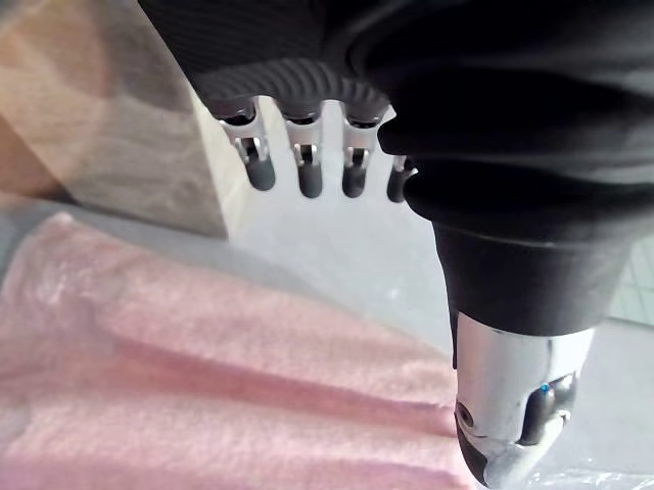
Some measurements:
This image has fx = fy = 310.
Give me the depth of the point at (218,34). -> roughly 2.6 in
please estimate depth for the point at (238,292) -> roughly 9.5 in
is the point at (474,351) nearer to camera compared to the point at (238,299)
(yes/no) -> yes
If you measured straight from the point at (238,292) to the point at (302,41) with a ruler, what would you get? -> roughly 8.0 in
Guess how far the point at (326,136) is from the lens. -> roughly 17.2 in
